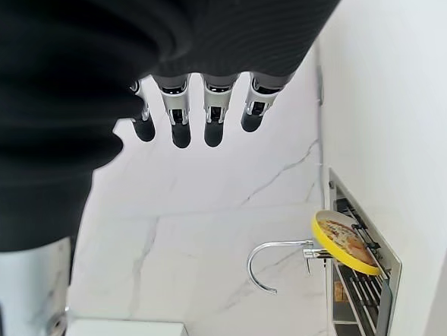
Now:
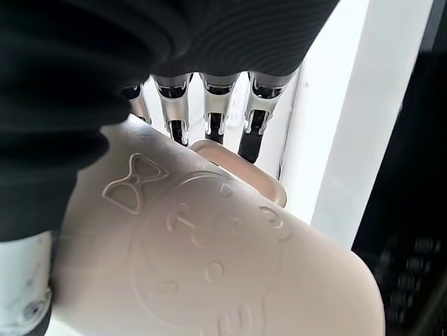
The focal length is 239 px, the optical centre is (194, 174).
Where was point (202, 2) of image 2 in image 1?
on the gripper
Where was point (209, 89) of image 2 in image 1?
on the gripper
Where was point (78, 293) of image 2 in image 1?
out of view
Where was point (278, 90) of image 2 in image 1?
on the gripper
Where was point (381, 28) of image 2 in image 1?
out of view
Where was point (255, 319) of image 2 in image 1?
out of view
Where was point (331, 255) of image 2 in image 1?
out of view
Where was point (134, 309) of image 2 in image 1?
out of view
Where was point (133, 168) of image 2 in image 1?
out of view
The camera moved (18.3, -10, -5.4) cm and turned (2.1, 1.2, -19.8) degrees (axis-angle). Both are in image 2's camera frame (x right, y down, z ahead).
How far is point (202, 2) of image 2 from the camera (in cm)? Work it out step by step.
In image 1: it moves with the camera, so can't triangulate
Depth by eye ≈ 5.5 cm
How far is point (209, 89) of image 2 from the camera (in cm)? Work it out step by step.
In image 1: it moves with the camera, so can't triangulate
Depth by eye ≈ 12.3 cm
